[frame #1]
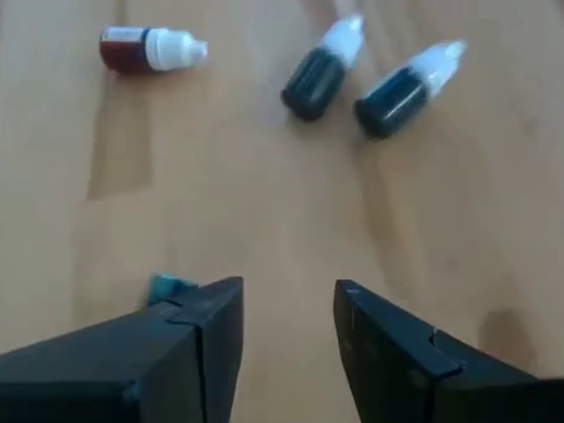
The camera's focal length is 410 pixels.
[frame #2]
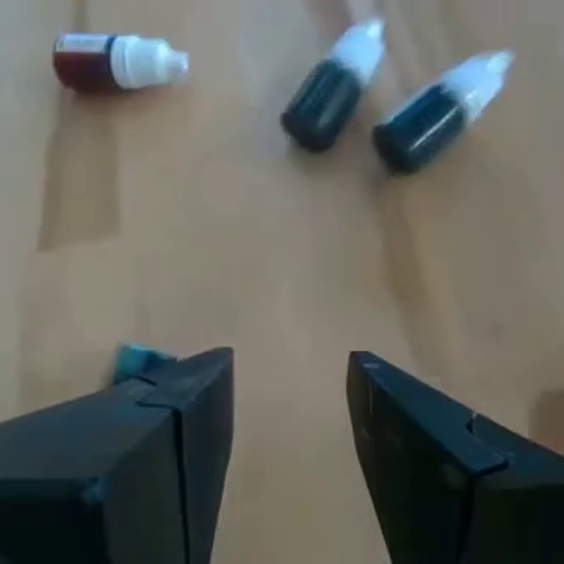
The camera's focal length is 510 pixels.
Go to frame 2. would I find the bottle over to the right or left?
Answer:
right
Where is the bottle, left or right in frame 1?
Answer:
right
